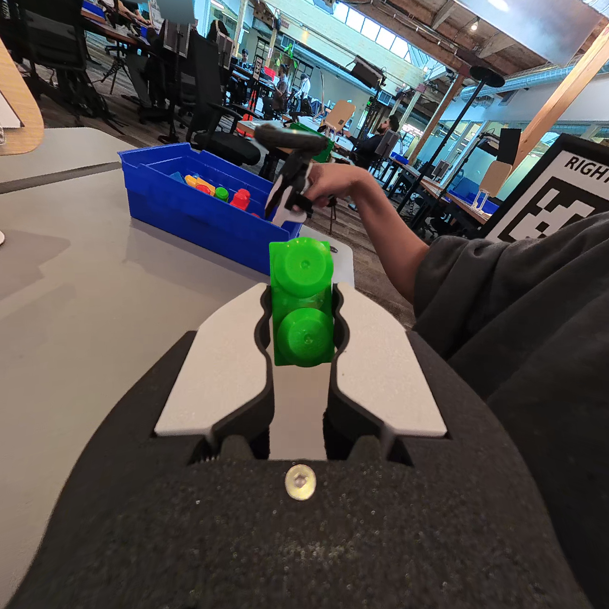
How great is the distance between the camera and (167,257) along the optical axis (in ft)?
1.343

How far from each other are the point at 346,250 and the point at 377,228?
0.238 metres

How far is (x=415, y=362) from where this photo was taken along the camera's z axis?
3.15 inches

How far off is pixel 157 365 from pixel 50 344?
26.5cm

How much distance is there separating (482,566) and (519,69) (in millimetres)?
7665

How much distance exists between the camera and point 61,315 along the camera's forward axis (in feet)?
0.896

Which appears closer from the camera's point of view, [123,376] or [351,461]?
[351,461]

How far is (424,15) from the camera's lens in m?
4.909

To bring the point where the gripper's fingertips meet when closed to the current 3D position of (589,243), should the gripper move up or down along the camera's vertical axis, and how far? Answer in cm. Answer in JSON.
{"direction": "up", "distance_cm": 6.6}

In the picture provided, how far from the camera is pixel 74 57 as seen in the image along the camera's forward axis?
6.996ft

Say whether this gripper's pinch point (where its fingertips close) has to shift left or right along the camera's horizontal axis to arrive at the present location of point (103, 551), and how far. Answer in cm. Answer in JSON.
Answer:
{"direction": "left", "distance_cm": 3.1}

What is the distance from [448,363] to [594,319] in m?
0.170

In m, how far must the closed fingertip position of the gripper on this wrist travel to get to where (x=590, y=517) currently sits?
0.317

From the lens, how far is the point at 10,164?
424mm

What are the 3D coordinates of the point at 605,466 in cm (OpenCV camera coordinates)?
(25.9, 13.9, 22.0)

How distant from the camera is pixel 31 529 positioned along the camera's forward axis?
16.4 centimetres

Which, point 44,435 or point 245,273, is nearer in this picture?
point 44,435

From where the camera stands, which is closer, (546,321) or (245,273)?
(546,321)

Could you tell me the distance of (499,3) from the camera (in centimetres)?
278.5

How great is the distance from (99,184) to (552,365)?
752 millimetres

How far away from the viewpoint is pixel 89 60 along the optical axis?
3.945 metres

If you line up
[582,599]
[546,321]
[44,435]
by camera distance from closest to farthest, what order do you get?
[582,599] → [44,435] → [546,321]

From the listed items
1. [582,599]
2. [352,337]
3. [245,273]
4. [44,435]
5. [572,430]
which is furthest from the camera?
[245,273]

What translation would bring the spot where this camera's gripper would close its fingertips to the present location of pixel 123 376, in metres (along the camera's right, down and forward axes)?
(-0.178, 0.081, 0.110)

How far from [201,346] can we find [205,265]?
380 millimetres

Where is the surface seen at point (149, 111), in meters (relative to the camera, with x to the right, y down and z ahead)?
(-1.854, -2.310, 3.058)

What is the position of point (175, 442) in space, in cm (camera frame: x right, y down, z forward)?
(-3.0, 3.2, 6.0)
